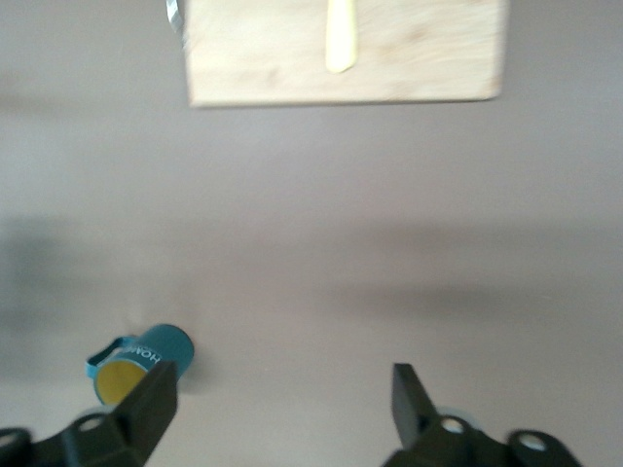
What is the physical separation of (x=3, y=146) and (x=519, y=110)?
0.636 m

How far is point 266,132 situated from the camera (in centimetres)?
44.0

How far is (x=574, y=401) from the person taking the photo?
454 millimetres

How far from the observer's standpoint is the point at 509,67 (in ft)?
1.273

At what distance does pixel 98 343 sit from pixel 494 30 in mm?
633

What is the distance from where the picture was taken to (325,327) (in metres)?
0.482

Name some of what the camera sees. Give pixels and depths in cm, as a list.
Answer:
- board (418, 57): 38.7 cm
- fork (342, 40): 38.9 cm

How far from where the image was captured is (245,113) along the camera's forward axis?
43.9 centimetres

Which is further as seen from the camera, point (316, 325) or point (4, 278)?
point (4, 278)

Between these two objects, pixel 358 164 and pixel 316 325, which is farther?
pixel 316 325

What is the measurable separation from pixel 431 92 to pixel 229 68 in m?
0.224

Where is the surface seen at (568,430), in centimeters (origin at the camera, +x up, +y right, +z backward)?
(-24.3, 31.6, -46.3)

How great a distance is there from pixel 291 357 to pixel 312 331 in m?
0.049

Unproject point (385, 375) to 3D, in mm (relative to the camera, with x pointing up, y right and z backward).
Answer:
(-180, 93, -484)

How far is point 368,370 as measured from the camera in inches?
19.12

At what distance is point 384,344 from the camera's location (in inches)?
18.71

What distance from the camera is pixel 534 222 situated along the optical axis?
0.417m

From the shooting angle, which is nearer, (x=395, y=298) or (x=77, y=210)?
(x=395, y=298)
